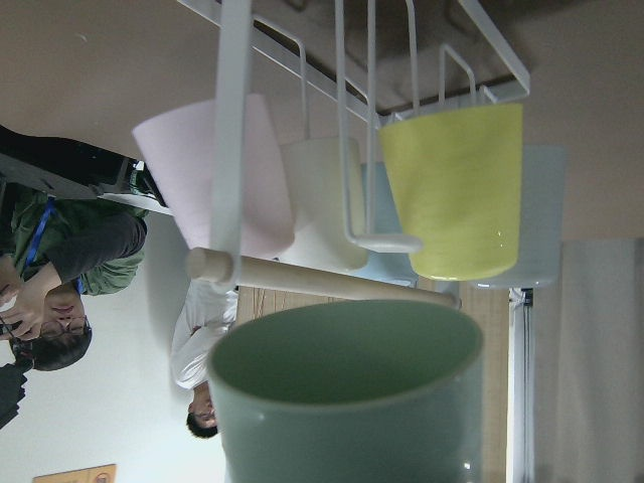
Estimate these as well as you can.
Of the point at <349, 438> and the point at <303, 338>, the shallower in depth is the point at <349, 438>.
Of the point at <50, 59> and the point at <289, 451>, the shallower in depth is the point at <289, 451>.
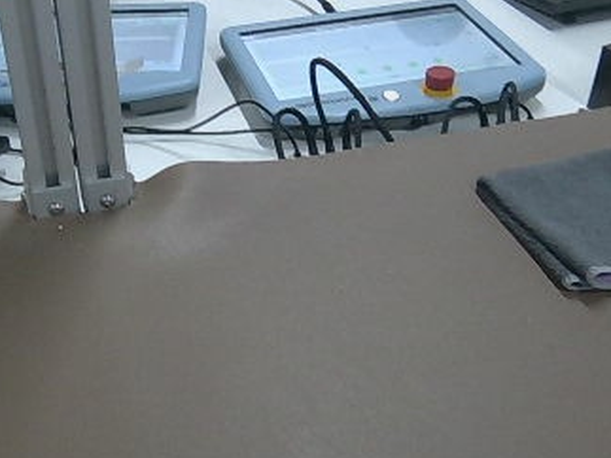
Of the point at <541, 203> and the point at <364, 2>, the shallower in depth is the point at <541, 203>.
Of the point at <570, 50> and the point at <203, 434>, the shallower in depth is the point at <203, 434>.
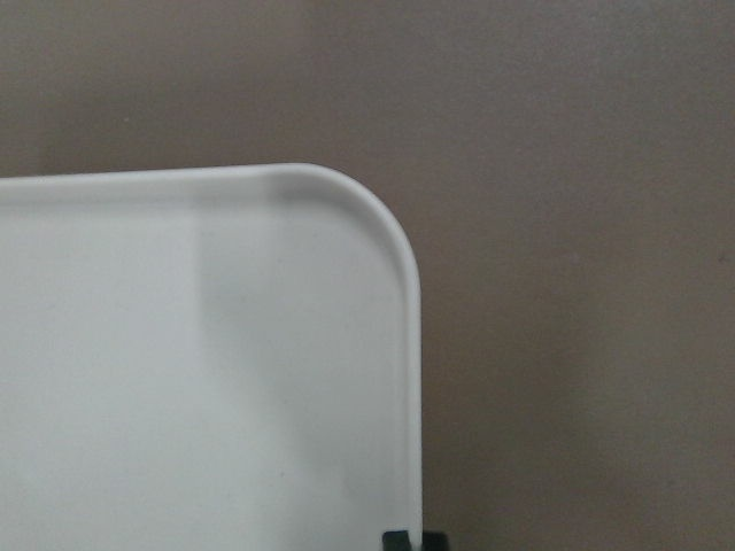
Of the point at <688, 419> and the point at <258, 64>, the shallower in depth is the point at <688, 419>.
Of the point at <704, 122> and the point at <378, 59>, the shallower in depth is the point at <704, 122>.
